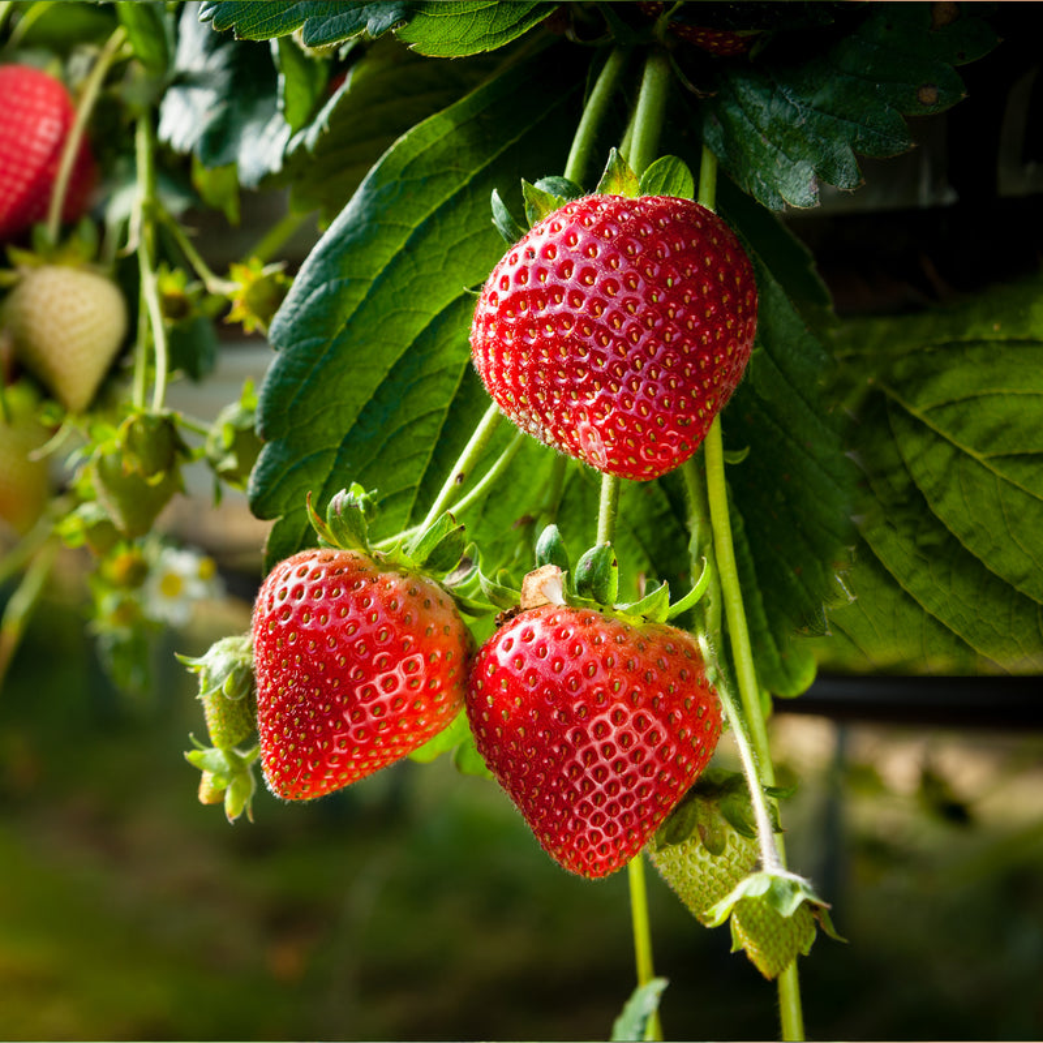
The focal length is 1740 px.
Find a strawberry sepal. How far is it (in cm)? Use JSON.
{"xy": [772, 918], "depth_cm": 22.8}
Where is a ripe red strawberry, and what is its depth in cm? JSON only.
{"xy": [619, 329], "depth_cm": 24.2}
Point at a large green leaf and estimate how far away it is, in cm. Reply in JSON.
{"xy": [399, 307], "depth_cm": 29.4}
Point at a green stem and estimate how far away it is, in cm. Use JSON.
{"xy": [734, 601], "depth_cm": 25.3}
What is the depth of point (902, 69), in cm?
26.1
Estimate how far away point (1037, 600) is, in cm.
30.2
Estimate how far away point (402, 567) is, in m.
0.26
